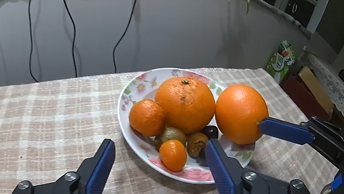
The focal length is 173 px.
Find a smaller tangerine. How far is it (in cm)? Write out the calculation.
Location: (147, 117)
Edge pixels: (131, 107), (164, 128)
Apparent size = √((164 − 131)² + (128 − 107)²) = 39 px
Real size ≈ 3.7 cm
Distance = focal length × real size ÷ apparent size = 173 × 3.7 ÷ 39 = 16.4 cm
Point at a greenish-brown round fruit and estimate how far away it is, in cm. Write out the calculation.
Location: (170, 135)
Edge pixels: (159, 136), (185, 135)
Apparent size = √((185 − 159)² + (136 − 135)²) = 26 px
Real size ≈ 2.6 cm
Distance = focal length × real size ÷ apparent size = 173 × 2.6 ÷ 26 = 17.3 cm
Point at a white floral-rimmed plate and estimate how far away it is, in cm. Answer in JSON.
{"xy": [124, 95], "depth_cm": 20.1}
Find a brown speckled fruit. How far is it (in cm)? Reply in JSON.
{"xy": [196, 143], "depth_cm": 17.9}
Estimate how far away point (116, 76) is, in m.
0.27
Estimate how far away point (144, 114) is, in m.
0.16
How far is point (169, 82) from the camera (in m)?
0.20
